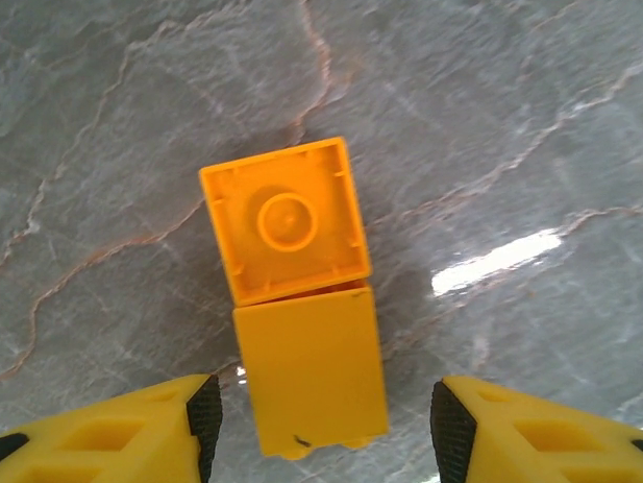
The camera sees the orange lego at pixel (308, 381) at a depth of 3.7 inches.
From the lens, the surface at (100, 413) is about 2.7 inches away.
The camera sees the surface at (642, 304) at a depth of 4.5 inches.
Taking depth into account, the surface at (642, 304) and the orange lego at pixel (308, 381) are 3.8 inches apart.
The surface at (503, 231) lies at roughly 4.3 inches from the camera.
From the lens, the surface at (163, 305) is about 4.1 inches away.
